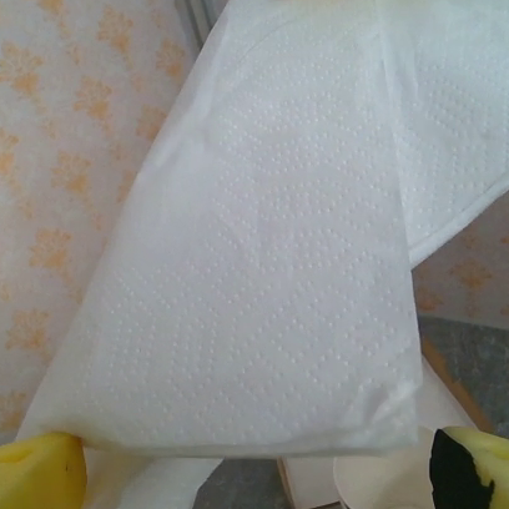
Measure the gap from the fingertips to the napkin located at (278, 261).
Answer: 0.038 m.
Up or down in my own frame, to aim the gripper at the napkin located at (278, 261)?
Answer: Up.
